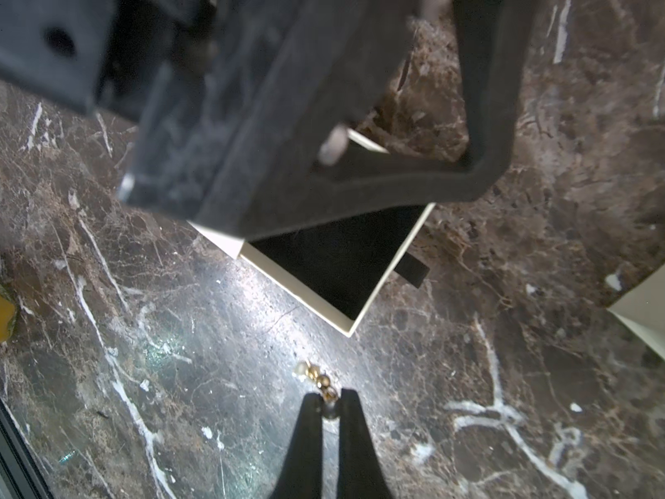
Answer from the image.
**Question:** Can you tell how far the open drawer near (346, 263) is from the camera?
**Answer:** Around 0.138 m

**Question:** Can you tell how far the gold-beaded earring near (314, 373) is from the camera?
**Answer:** Around 0.171 m

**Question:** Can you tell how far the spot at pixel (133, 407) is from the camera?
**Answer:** Around 0.225 m

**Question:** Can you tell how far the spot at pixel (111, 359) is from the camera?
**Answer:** Around 0.228 m

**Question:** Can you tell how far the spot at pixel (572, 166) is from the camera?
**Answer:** Around 0.123 m

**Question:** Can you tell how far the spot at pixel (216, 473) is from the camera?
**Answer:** Around 0.203 m

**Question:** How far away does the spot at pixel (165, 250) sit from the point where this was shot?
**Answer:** Around 0.200 m

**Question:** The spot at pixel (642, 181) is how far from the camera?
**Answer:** Around 0.117 m

